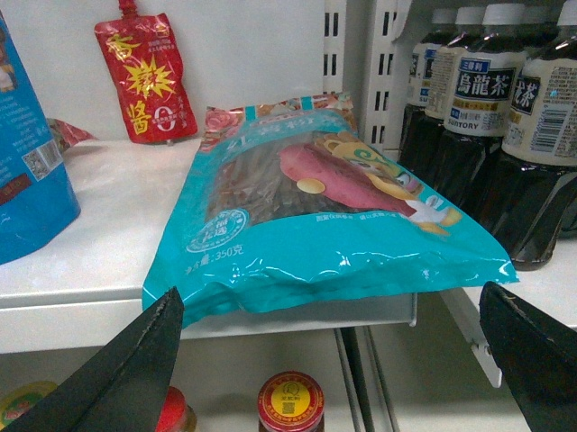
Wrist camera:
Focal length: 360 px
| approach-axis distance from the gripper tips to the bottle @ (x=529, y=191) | 18.2 cm. |
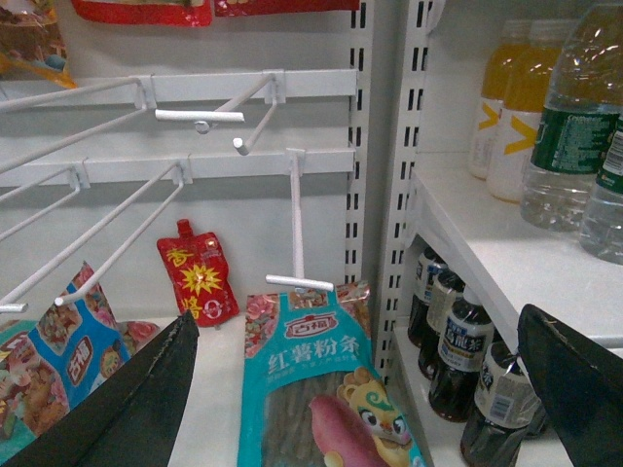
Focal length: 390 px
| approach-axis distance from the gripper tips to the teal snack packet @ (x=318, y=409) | 20.4 cm. |
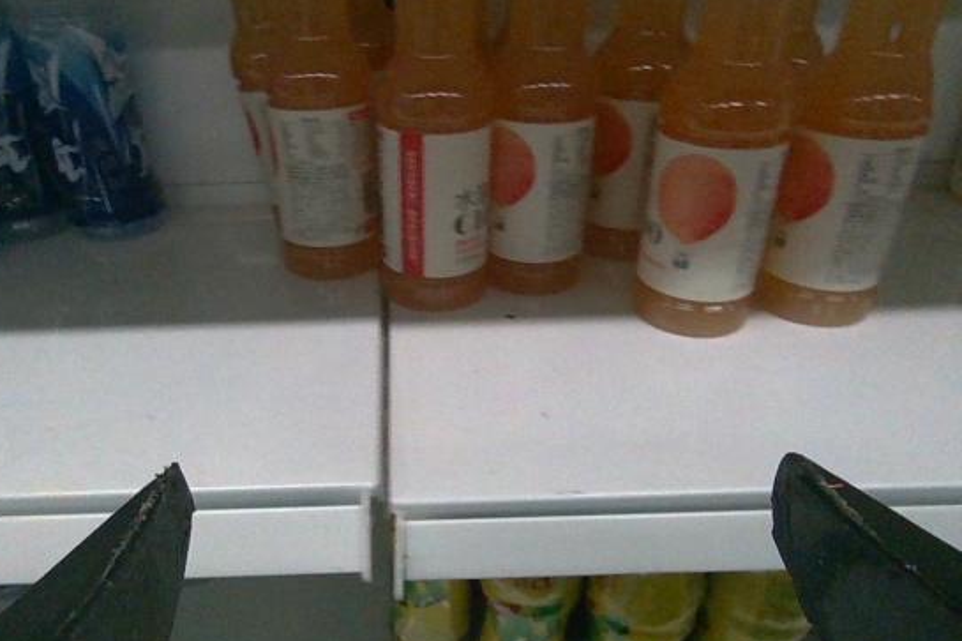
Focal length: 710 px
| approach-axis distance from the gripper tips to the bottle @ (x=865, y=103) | 27.4 cm. |
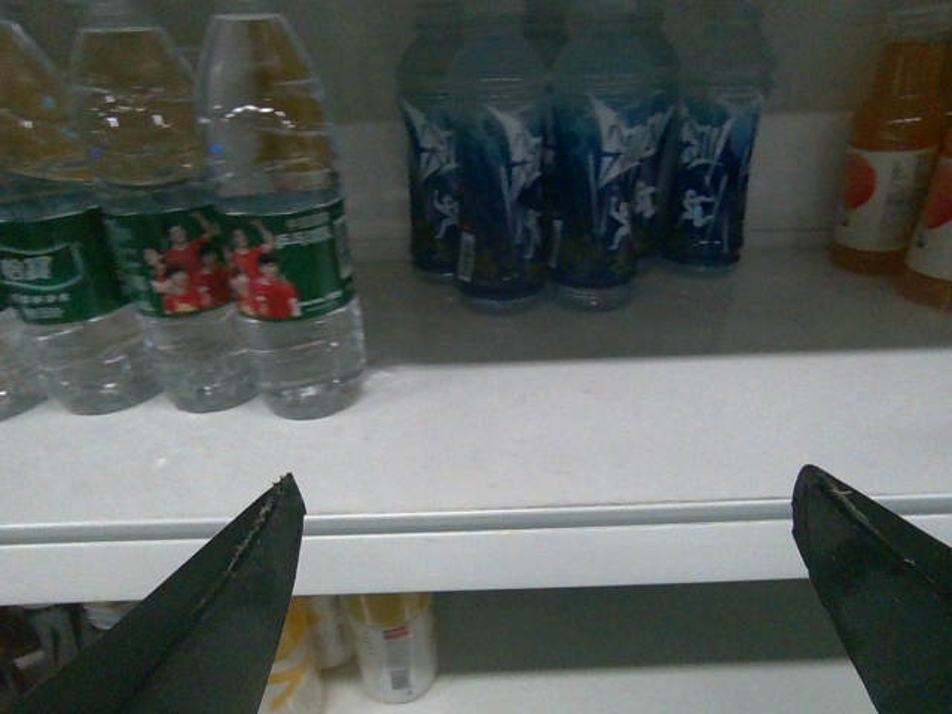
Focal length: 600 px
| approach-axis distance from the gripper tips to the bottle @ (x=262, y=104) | 21.1 cm. |
